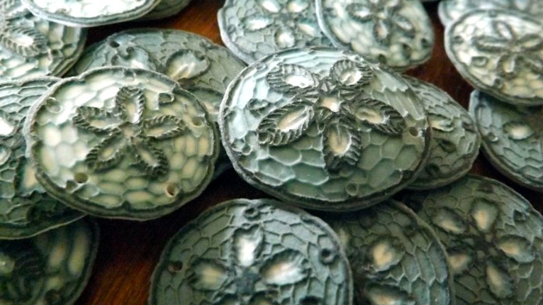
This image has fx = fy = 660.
Operator: For the log: distance between pixel (201,154) and the sand dollar disc at (323,128)?
Robot: About 1.9 centimetres
Operator: I want to know how far the round green disc at (121,143) is from the camera.
Robot: About 9.6 centimetres
Operator: Please give distance of pixel (426,181) from the round green disc at (121,143).
Robot: About 4.8 centimetres
Operator: Work out how far the sand dollar disc at (323,128) is from the camera's viewpoint.
Robot: About 10.1 centimetres
Operator: I'd like the distance from the camera to pixel (376,268).
Robot: About 9.8 centimetres
